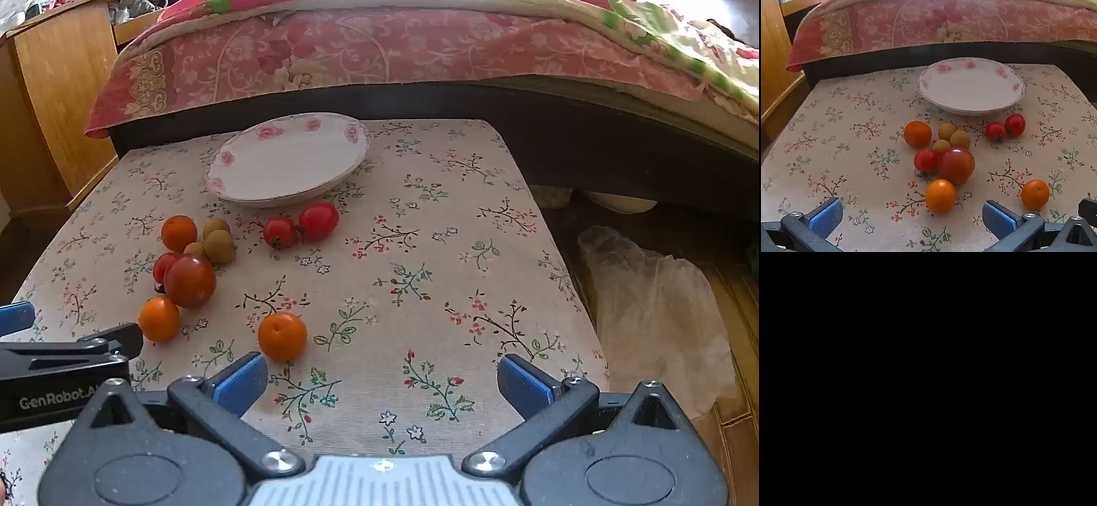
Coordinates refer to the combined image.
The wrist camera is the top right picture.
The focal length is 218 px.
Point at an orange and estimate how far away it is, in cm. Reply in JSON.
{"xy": [918, 133], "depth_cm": 27.5}
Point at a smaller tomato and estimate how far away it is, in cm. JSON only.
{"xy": [924, 159], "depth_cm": 24.5}
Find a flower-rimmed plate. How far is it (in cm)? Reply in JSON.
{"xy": [1016, 92], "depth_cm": 31.5}
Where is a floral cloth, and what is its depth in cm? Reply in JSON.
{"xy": [845, 141], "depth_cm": 31.6}
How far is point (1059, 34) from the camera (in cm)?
36.5
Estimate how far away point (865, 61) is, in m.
0.452
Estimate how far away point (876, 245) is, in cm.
20.2
